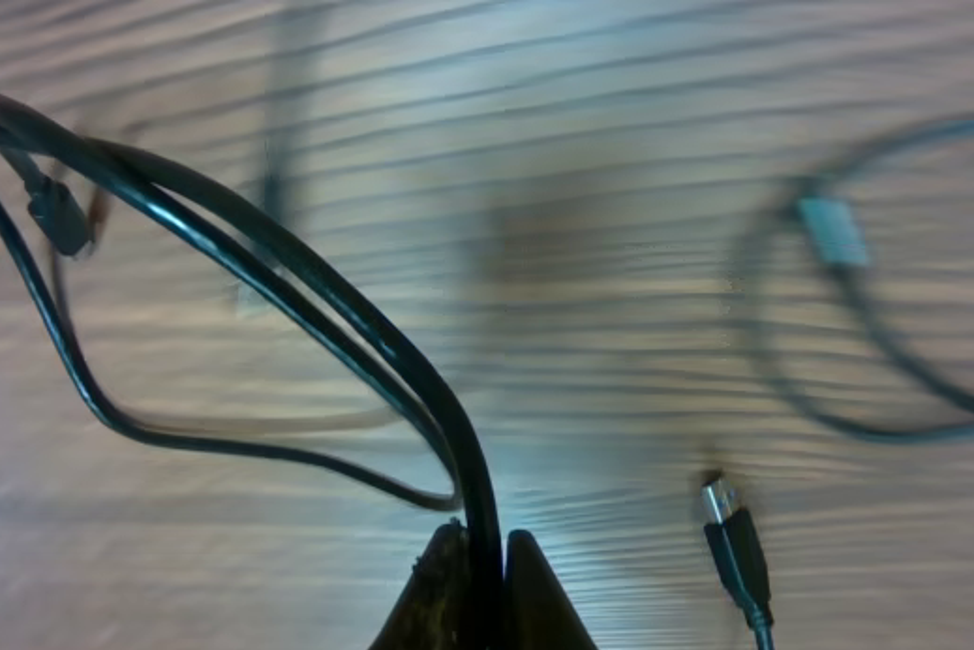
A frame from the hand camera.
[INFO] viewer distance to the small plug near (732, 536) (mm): 204
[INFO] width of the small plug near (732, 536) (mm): 16
